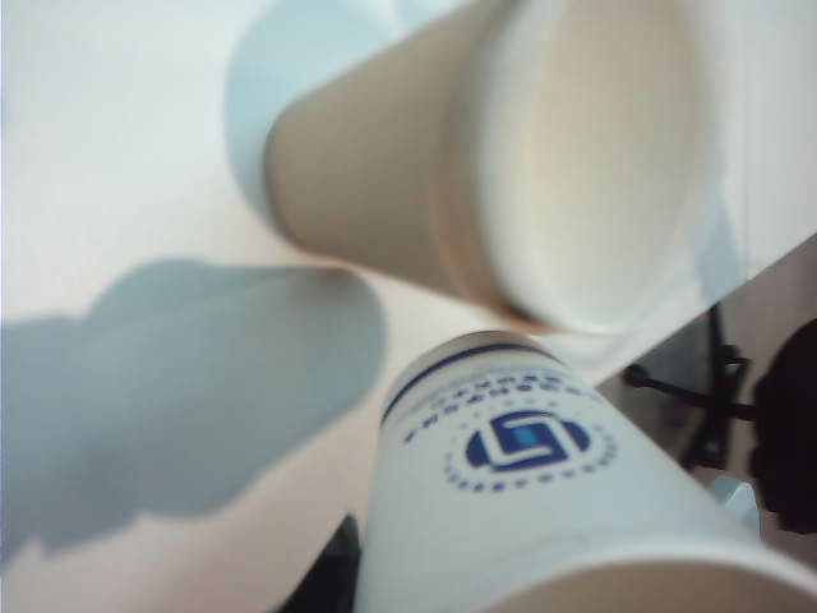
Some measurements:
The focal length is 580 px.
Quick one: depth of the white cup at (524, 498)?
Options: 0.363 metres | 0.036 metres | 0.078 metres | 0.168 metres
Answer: 0.078 metres
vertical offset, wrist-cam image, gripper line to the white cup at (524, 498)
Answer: up by 0.019 metres
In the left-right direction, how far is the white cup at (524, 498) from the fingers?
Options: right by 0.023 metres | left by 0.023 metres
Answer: right by 0.023 metres
